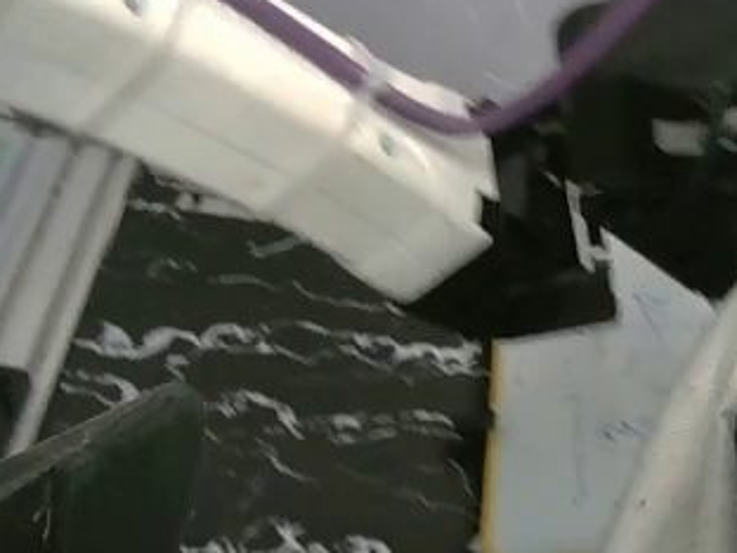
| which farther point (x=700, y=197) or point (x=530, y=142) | point (x=530, y=142) |
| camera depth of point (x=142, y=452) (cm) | 12.9 |
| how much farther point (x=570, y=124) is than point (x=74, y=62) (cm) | 3.8 |
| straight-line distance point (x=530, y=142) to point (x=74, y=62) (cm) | 16.0 |
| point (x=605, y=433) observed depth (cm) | 57.6 |
